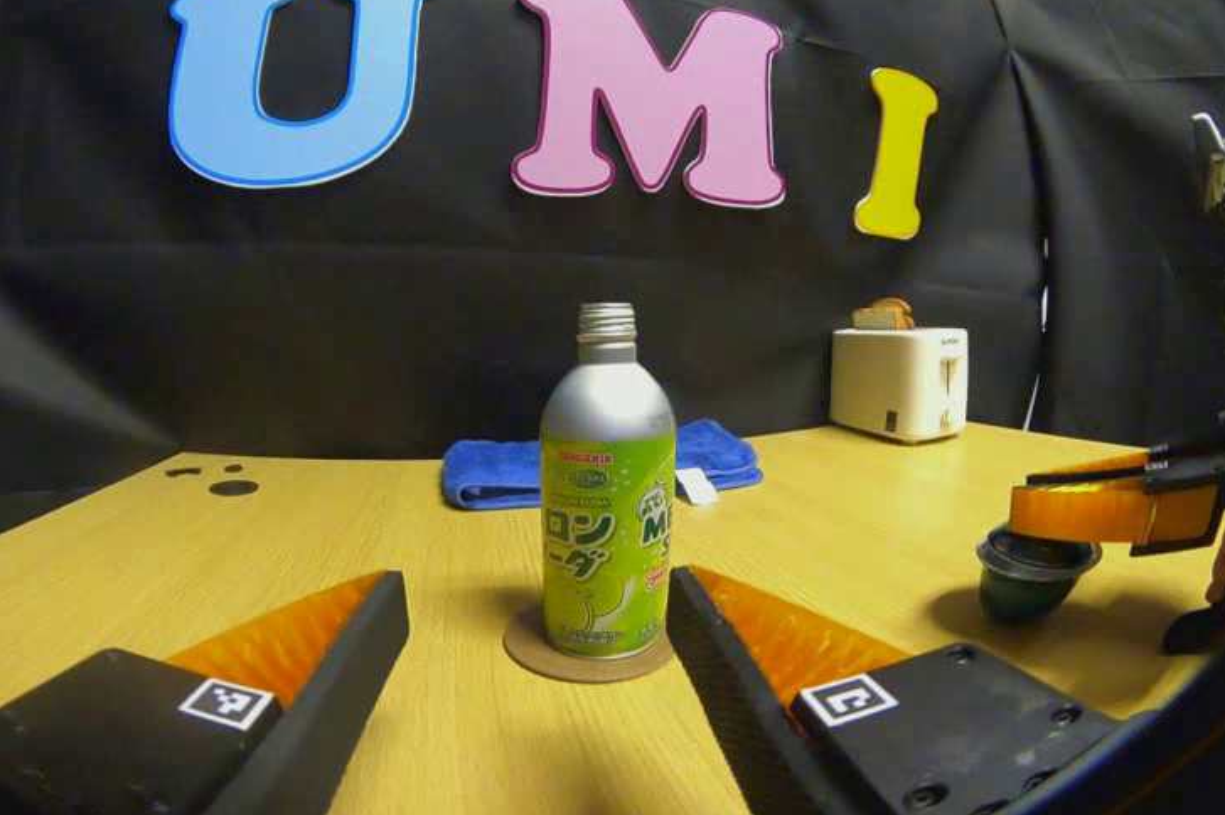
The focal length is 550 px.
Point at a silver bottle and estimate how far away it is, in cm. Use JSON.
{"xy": [607, 506], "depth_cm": 22.2}
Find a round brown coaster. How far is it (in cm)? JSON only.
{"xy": [595, 669], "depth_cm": 22.0}
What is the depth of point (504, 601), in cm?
30.7
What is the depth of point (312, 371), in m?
0.63
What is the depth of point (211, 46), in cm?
52.3
